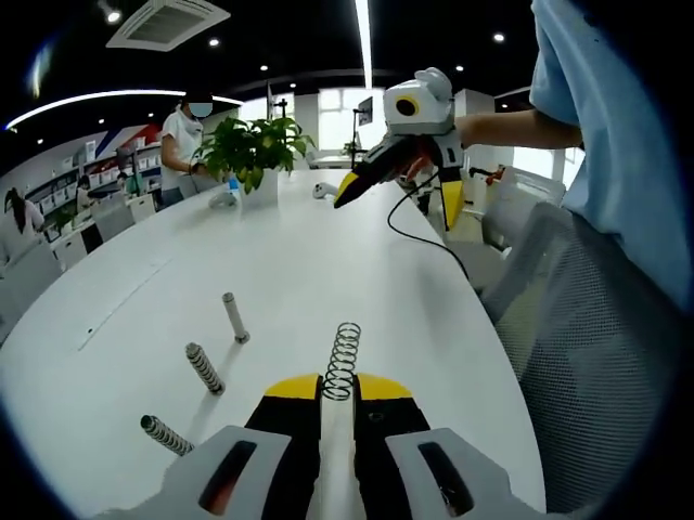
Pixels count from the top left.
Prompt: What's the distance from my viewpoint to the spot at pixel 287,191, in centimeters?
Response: approximately 94.2 cm

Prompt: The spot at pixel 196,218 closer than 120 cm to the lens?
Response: yes

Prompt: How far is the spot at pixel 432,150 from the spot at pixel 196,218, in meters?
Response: approximately 0.743 m

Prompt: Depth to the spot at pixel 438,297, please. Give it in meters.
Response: approximately 0.288 m

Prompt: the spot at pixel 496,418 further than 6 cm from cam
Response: yes

